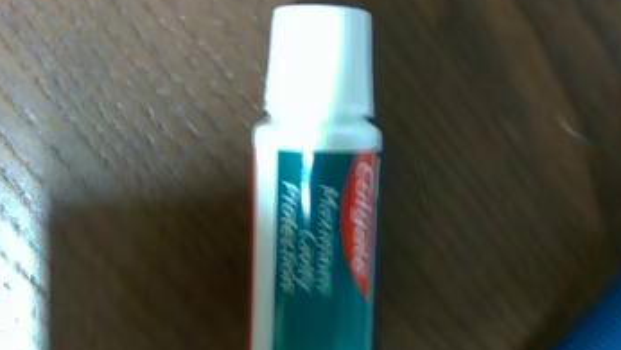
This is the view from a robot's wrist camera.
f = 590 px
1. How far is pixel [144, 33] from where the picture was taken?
10.6 cm
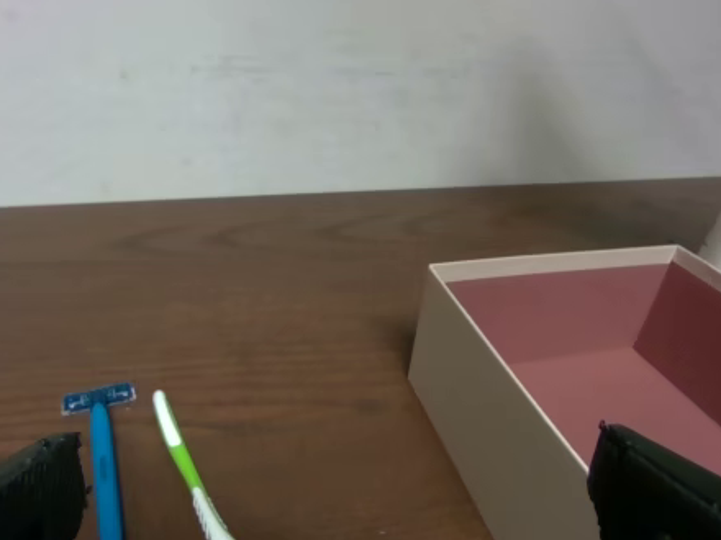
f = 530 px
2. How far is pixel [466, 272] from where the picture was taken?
33.1 cm
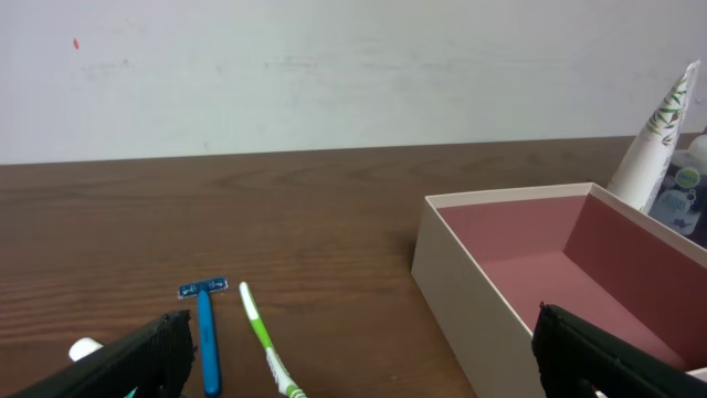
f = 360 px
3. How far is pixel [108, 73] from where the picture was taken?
48.9 cm
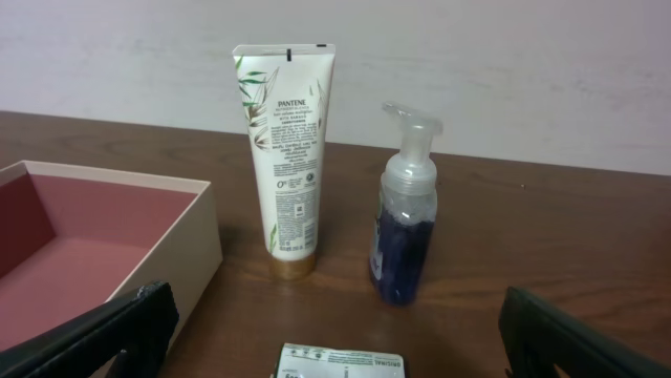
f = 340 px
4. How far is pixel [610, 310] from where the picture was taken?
32.0 cm
